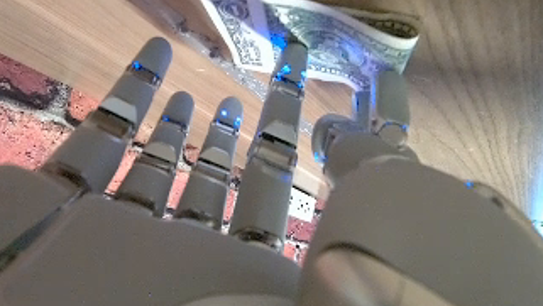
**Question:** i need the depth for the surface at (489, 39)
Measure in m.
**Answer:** Close to 0.136 m.

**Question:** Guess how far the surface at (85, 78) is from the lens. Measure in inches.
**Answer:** Maybe 13.2 in.

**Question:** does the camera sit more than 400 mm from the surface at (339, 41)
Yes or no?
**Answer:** No.

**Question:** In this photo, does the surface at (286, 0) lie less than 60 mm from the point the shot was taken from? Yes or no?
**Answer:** No.

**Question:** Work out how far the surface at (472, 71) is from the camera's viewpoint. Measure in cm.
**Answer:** The camera is 15.8 cm from the surface at (472, 71).

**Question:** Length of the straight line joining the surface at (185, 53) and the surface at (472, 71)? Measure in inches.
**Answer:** About 5.8 in, straight-line.

